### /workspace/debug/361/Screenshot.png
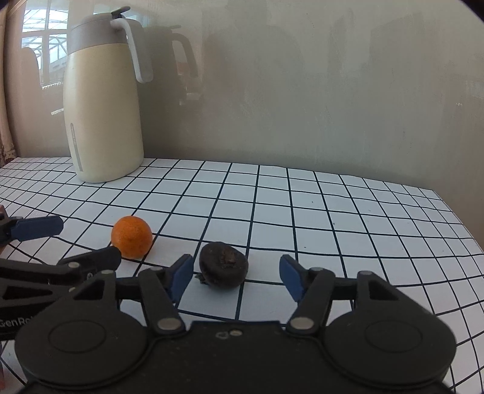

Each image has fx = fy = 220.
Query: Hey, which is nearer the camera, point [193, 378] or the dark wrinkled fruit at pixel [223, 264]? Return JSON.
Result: {"estimate": "point [193, 378]"}
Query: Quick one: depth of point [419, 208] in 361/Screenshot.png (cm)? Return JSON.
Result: {"estimate_cm": 28.1}
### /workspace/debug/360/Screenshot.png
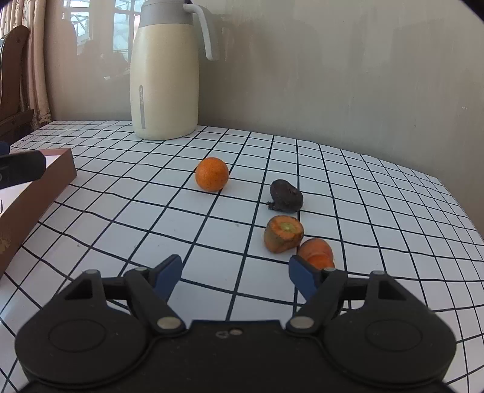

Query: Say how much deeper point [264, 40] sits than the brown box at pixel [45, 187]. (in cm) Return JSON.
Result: {"estimate_cm": 15.2}
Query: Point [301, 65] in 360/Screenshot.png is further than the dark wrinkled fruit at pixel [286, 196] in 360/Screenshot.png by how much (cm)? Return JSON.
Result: {"estimate_cm": 14.1}
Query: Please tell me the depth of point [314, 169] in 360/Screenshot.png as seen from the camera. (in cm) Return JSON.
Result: {"estimate_cm": 33.9}
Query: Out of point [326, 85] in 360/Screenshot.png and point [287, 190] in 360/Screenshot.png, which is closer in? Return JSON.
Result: {"estimate": "point [287, 190] in 360/Screenshot.png"}
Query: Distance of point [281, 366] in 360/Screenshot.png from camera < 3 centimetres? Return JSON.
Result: {"estimate": false}
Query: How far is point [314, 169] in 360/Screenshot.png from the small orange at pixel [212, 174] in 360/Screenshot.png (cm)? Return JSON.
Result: {"estimate_cm": 17.7}
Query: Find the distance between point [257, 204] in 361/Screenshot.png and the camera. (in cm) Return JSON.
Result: {"estimate_cm": 27.9}
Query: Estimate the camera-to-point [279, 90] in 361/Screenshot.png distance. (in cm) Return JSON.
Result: {"estimate_cm": 33.6}
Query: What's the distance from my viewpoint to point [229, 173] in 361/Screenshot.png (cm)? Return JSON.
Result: {"estimate_cm": 34.8}
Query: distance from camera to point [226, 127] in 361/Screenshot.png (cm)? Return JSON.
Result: {"estimate_cm": 38.3}
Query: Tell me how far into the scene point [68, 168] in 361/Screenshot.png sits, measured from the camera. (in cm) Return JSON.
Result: {"estimate_cm": 36.5}
